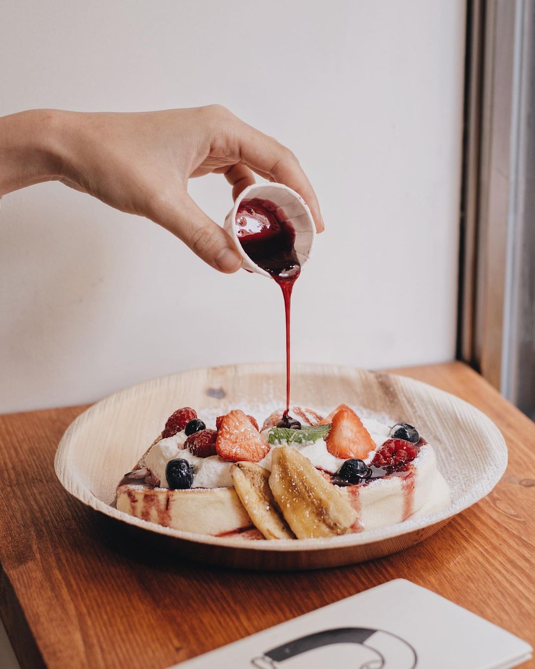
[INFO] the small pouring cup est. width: 0.047 meters
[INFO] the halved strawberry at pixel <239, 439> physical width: 0.029 meters
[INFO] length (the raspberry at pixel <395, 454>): 0.026 meters
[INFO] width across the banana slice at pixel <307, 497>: 0.027 meters
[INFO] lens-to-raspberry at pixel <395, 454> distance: 0.533 meters
